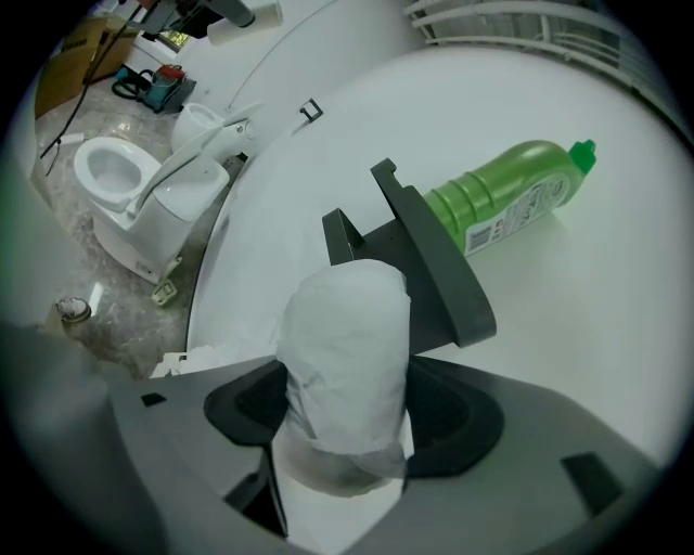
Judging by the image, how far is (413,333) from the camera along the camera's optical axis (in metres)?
0.16

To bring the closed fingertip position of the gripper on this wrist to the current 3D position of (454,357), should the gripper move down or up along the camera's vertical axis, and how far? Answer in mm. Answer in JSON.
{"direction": "down", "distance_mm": 25}

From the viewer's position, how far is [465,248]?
0.12 metres

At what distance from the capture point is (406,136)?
0.27 meters

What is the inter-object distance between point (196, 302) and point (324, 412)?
912 millimetres

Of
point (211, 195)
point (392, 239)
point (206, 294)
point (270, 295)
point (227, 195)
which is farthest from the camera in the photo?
point (227, 195)

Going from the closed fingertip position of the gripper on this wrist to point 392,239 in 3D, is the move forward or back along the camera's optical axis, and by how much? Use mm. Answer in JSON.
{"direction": "forward", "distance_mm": 101}

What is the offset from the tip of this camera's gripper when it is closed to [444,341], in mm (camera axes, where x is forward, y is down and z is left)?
(32, 12, -99)

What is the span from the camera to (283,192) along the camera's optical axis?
1.519ft

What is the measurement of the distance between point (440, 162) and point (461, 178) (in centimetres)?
16.8

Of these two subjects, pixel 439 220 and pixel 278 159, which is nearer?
pixel 439 220

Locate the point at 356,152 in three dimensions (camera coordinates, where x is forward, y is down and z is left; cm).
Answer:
(33.9, -29.6, -1.8)

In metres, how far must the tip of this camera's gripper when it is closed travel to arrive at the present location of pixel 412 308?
0.10

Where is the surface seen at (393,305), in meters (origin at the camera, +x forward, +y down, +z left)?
(0.080, 0.015, -0.022)

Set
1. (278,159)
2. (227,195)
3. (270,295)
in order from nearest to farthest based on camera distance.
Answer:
(270,295), (278,159), (227,195)

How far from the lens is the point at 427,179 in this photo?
21.2cm

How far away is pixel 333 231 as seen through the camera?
16.3 centimetres

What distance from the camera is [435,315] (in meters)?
0.15

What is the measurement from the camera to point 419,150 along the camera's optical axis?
0.791 feet

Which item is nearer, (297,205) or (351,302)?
(351,302)

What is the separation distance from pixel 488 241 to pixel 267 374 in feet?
0.61

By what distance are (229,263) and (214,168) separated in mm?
389

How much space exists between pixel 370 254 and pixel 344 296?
14.5cm

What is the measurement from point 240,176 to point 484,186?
1.80 metres

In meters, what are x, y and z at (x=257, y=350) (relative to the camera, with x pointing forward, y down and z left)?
(0.272, 0.144, 0.173)

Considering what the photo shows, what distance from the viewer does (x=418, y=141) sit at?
251 millimetres

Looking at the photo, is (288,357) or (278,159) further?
(278,159)
